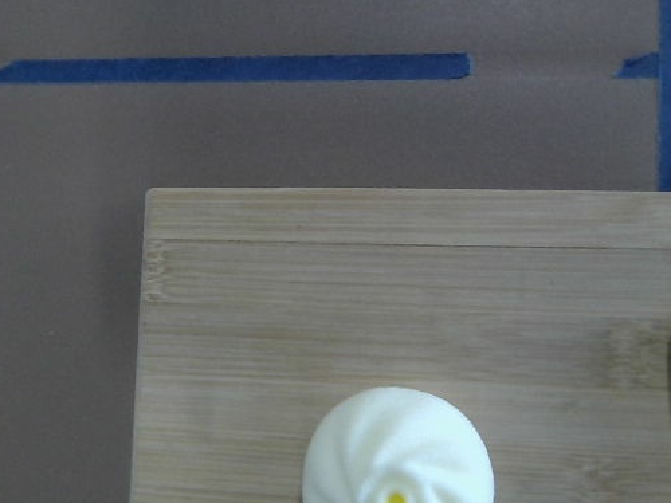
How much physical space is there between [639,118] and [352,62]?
4.21 inches

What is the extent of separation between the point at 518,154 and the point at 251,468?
0.15 meters

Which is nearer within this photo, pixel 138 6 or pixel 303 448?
pixel 303 448

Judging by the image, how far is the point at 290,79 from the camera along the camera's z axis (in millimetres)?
240

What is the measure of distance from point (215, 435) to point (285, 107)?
0.408ft

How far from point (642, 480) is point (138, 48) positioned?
0.24 m

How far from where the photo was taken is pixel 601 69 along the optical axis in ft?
0.74

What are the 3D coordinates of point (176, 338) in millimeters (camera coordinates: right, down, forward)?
(-57, 31, 223)

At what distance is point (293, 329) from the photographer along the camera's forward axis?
0.22 meters

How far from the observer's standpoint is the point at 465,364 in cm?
21.0

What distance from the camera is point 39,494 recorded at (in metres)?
0.24

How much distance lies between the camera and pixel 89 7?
0.25 metres

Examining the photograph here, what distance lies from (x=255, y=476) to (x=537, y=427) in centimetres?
9.7

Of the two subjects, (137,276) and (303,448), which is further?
(137,276)

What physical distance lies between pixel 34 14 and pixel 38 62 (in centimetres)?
2.1

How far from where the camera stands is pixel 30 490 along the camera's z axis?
24.2cm

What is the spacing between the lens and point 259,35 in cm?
24.2

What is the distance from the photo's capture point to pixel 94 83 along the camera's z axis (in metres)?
0.25

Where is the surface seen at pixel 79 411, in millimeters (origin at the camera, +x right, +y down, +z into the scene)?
(-100, 62, 241)

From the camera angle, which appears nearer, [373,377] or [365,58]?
[373,377]

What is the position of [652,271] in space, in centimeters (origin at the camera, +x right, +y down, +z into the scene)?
(10.5, 0.7, 20.5)
